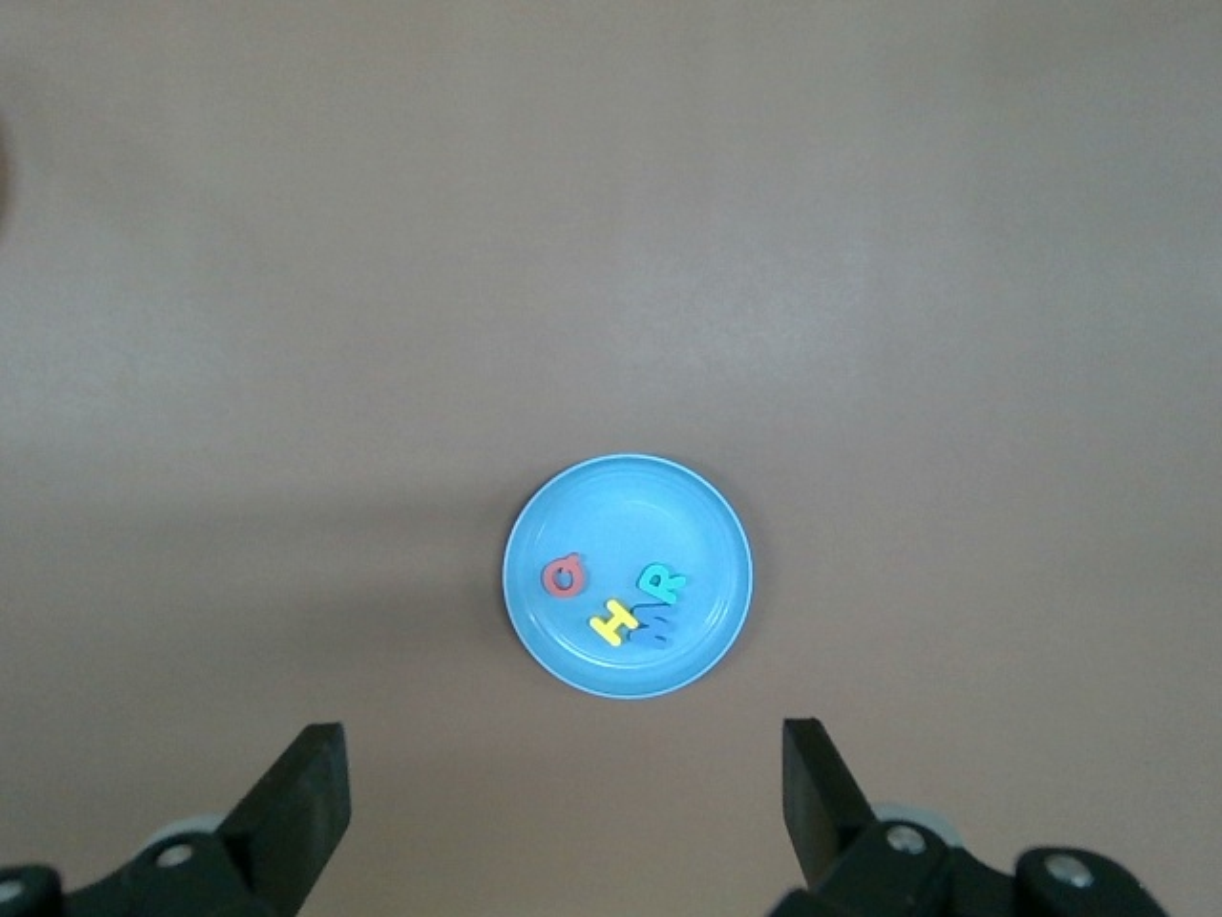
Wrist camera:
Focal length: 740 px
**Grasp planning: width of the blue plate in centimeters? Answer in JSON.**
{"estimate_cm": 19.6}

